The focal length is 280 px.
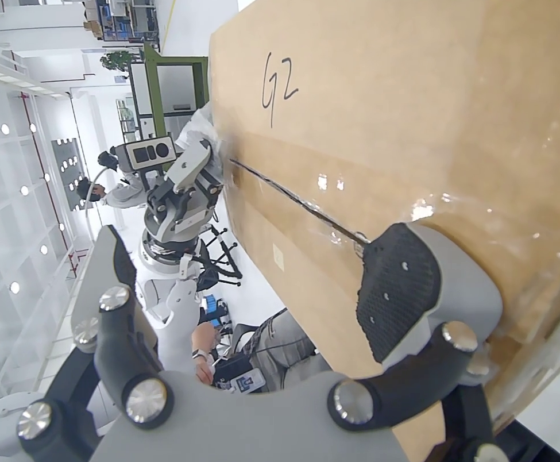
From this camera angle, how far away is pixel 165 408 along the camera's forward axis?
0.180 ft

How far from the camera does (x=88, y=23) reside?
393.9 cm

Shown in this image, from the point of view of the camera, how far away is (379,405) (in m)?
0.059

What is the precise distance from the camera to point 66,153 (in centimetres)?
543.2

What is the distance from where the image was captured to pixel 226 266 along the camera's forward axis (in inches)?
158.21

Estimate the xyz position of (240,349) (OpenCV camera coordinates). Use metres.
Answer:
(-0.181, 0.521, 1.208)

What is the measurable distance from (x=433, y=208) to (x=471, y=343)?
0.041 m

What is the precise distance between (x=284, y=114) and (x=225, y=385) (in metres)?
1.019

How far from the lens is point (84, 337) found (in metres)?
0.075

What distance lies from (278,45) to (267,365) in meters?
1.036

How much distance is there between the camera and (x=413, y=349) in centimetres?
7.6

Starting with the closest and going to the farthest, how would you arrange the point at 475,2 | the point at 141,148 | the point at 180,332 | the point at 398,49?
1. the point at 475,2
2. the point at 398,49
3. the point at 141,148
4. the point at 180,332

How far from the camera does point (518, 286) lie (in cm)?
7.5

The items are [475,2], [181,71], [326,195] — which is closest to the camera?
[475,2]

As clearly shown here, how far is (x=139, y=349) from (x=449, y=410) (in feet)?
0.275

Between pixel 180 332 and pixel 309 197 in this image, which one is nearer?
pixel 309 197

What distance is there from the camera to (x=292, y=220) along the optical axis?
19.0 centimetres

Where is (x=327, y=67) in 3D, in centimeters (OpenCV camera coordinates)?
(2.1, -7.4, 12.0)

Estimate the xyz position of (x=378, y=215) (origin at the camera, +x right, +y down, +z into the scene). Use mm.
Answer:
(40, -6, 114)

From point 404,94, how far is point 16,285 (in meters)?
6.479

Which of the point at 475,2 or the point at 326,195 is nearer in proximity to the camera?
the point at 475,2

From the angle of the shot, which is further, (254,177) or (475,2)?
(254,177)

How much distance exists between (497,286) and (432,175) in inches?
1.44
